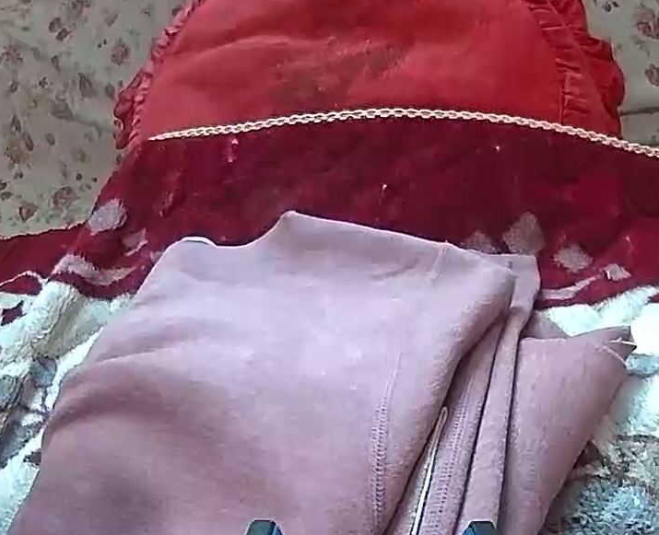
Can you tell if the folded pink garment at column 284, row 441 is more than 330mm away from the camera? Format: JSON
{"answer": false}

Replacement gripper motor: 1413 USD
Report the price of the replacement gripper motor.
The replacement gripper motor costs 1413 USD.

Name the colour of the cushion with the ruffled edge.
The ruffled cushion is red.

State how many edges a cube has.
A cube has 12 edges.

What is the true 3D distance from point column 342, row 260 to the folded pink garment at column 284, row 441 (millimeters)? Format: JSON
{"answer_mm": 121}

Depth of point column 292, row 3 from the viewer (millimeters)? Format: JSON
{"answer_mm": 387}

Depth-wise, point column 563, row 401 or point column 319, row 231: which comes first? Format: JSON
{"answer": "point column 563, row 401"}

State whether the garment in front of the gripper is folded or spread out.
Folded

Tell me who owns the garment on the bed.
Can't tell from the photo

